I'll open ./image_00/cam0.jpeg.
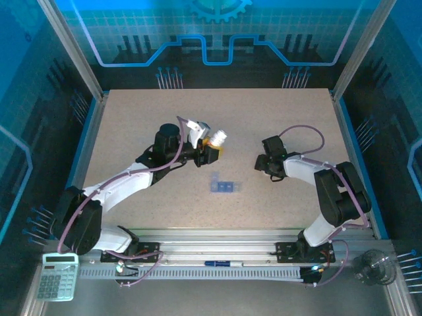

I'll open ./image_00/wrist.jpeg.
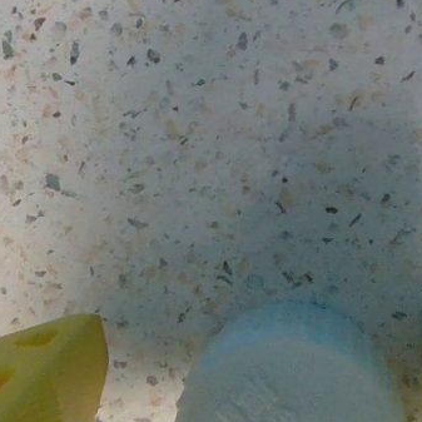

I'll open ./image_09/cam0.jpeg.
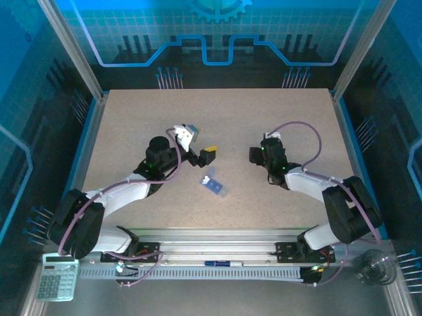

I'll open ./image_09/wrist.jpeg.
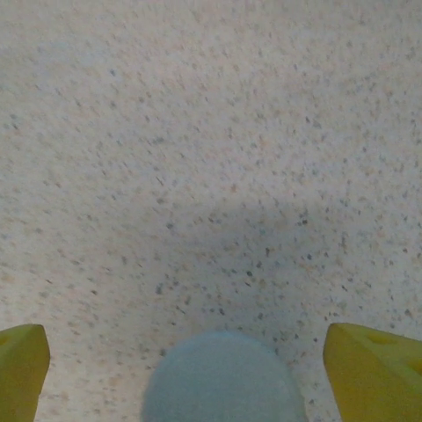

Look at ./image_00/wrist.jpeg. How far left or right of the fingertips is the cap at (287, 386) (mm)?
My estimate is 4 millimeters right.
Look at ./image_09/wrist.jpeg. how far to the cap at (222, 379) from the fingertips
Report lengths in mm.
The fingertips are 14 millimeters from the cap at (222, 379).
